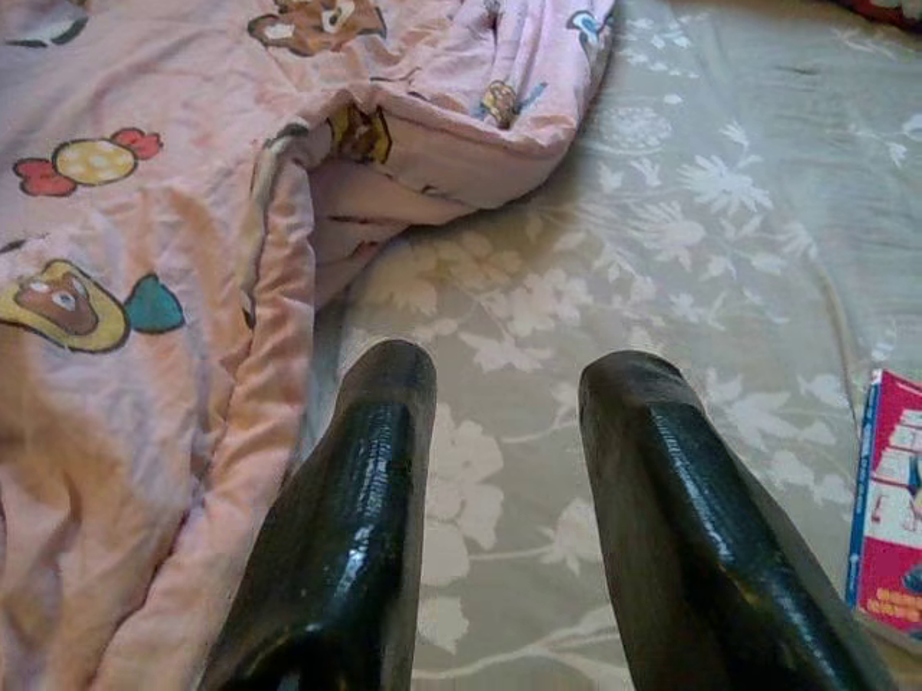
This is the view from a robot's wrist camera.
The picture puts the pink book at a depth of 30 cm.
